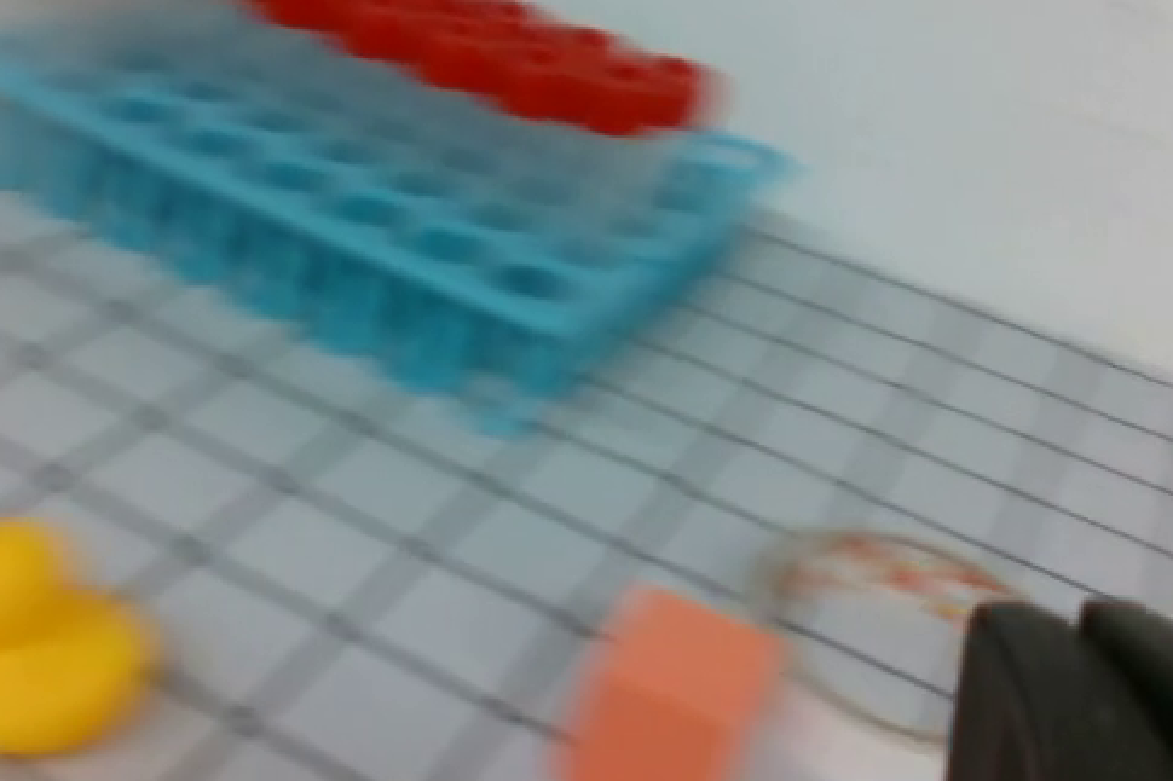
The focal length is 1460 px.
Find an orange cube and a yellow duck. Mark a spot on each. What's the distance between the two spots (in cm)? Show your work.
Orange cube: pixel (678, 685), depth ≈ 30.7 cm
Yellow duck: pixel (35, 666), depth ≈ 30.2 cm
Offset across the image ≈ 13.3 cm
Depth offset = 30.7 − 30.2 = 0.5 cm
Total distance = √(offset across the image² + depth offset²) = √(13.3² + 0.5²) = 13.3 cm
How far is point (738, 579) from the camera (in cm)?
39.3
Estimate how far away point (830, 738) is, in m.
0.34
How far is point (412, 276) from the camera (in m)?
0.41
